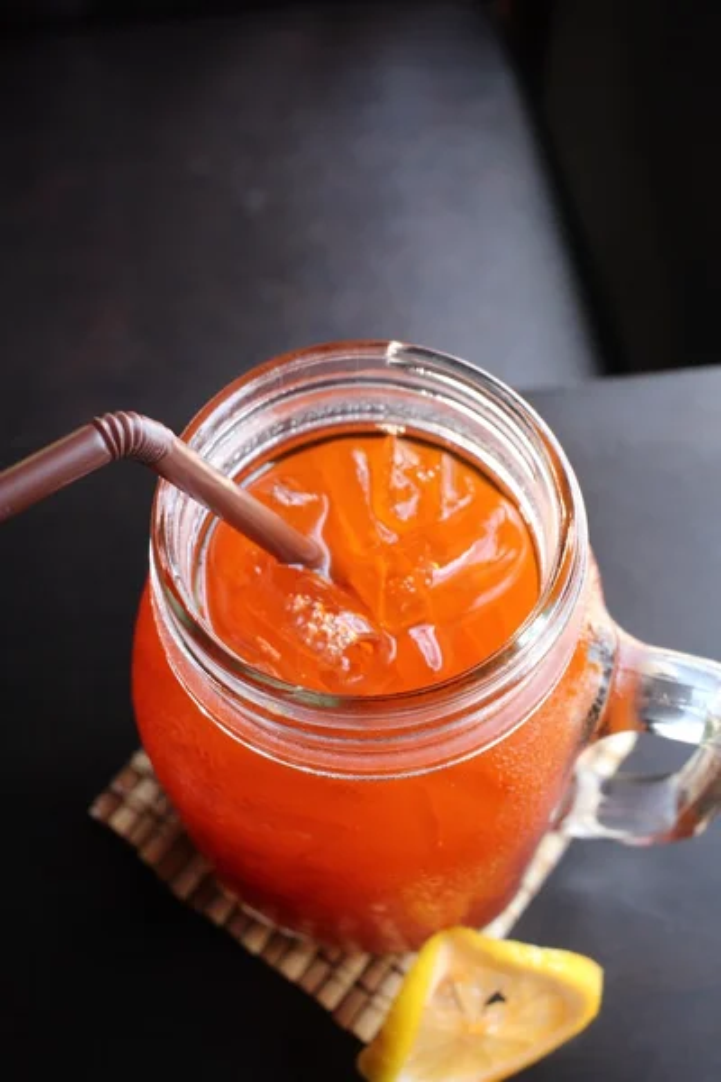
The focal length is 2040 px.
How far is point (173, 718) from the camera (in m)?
0.377
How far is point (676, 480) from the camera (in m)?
0.485
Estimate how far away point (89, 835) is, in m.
0.437
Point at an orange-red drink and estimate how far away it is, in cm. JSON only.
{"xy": [366, 669], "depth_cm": 37.2}
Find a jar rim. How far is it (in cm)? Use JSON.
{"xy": [460, 682], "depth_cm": 34.0}
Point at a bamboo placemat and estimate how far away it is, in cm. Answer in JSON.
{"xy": [285, 953], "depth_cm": 42.3}
